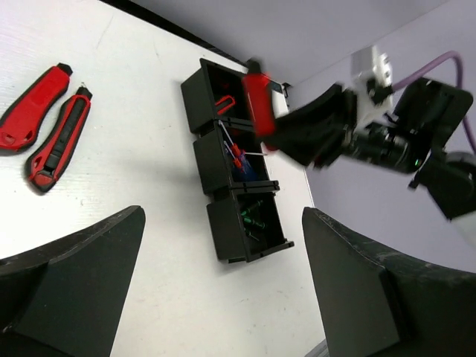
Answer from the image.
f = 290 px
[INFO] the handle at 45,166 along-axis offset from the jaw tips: 14.8 cm.
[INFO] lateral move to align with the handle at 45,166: Left 21.8 cm.
